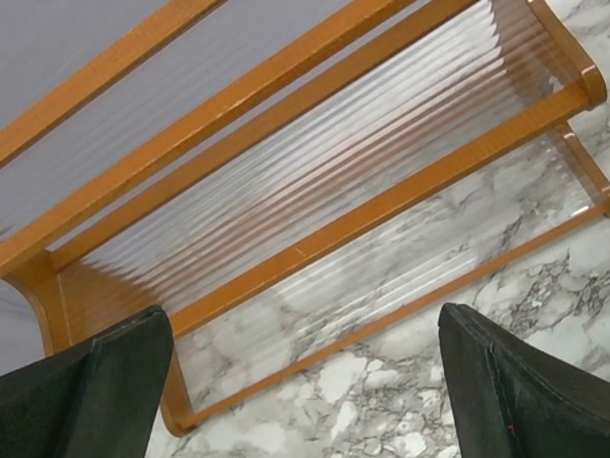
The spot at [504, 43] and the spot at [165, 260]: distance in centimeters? About 43.3 cm
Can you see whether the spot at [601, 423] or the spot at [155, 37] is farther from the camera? The spot at [155, 37]
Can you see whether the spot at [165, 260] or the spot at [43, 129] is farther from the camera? The spot at [165, 260]
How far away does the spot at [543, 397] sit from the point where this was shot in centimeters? About 8.0 cm
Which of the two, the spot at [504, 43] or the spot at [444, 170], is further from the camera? The spot at [504, 43]
